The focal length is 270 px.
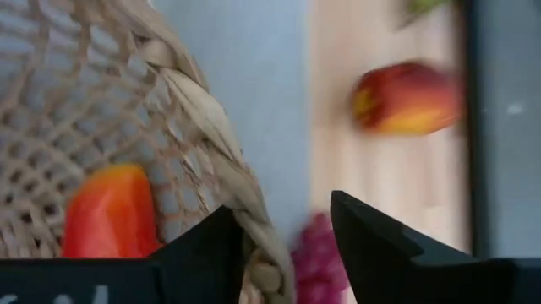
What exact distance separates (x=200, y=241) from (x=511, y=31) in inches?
17.02

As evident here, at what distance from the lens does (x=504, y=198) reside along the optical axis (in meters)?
0.314

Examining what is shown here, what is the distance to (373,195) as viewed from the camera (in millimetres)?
283

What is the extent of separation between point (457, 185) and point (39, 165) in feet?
1.316

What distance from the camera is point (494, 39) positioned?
0.312 metres

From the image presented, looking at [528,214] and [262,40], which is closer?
[262,40]

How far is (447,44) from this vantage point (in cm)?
30.9

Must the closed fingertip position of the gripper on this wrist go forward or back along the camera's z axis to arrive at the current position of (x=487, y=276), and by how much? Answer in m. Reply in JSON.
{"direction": "back", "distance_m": 0.069}

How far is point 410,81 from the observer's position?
227 millimetres

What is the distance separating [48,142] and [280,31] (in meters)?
0.216

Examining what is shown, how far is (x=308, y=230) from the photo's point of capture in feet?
0.864

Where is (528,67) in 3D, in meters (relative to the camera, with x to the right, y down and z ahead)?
(0.315, -0.105, 0.329)

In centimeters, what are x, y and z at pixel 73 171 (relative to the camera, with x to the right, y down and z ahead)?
(-14.6, 1.3, 20.2)

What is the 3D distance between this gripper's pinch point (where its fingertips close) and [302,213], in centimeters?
16.2

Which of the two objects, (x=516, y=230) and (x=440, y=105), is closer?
(x=440, y=105)

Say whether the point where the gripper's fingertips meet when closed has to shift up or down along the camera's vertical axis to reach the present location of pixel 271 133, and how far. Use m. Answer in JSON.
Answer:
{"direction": "up", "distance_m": 0.038}

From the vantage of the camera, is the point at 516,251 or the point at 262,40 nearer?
the point at 262,40

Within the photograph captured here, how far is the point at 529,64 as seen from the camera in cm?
33.0

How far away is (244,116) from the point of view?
0.833 feet

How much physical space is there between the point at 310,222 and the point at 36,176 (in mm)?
228

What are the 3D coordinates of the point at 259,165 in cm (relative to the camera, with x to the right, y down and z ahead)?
(-1.0, 1.1, 25.6)

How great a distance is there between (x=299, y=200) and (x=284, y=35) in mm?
161

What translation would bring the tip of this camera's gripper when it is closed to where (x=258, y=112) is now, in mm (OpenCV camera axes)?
(-21, -57, 148)

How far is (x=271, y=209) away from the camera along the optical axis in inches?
10.17
